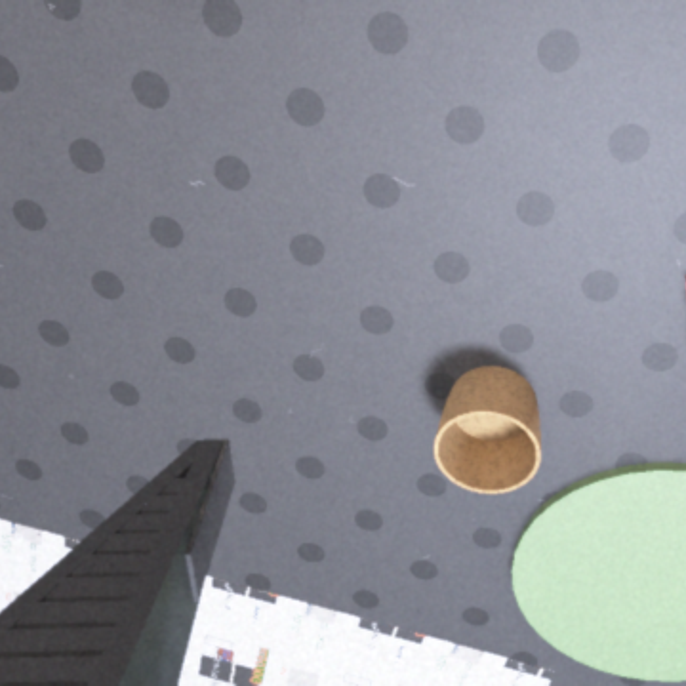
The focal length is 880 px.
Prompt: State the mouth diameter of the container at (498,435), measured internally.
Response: 1 inch

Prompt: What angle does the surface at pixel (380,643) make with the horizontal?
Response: 0°

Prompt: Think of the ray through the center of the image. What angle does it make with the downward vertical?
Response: 36°

